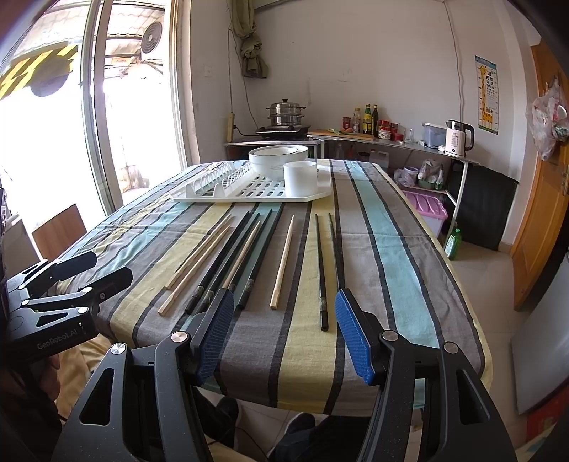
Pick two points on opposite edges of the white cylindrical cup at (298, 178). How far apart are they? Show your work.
Real span ≈ 6.2 cm
Edges: (284, 179), (316, 178)
Apparent span = √((316 - 284)² + (179 - 178)²) = 32 px
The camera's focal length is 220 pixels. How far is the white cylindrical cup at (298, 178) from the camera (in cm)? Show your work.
Depth = focal length × real span / apparent span = 220 × 6.2 / 32 = 42.6 cm
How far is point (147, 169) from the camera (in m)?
2.632
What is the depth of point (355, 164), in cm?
68.3
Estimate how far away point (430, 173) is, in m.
1.319
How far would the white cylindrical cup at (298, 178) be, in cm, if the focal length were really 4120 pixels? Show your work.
Depth = focal length × real span / apparent span = 4120 × 6.2 / 32 = 798.2 cm
